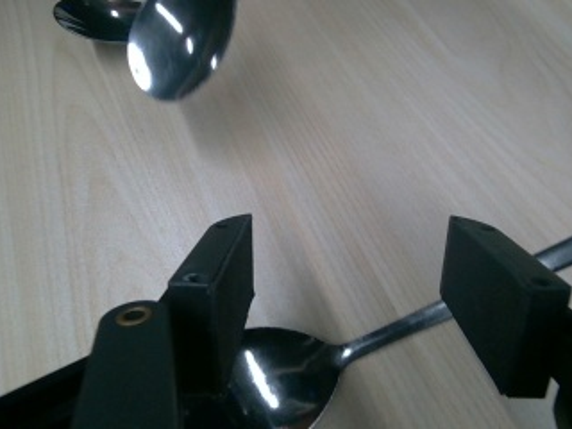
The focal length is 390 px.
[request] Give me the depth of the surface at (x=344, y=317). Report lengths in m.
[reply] The depth is 0.13 metres.
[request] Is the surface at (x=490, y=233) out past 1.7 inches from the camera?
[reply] Yes
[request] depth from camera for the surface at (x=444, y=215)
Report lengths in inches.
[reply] 5 inches from the camera.
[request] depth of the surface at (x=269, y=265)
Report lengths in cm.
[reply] 14 centimetres, roughly.
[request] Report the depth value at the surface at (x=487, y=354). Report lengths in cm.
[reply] About 8 centimetres from the camera.
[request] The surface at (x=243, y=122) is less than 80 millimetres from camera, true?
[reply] No
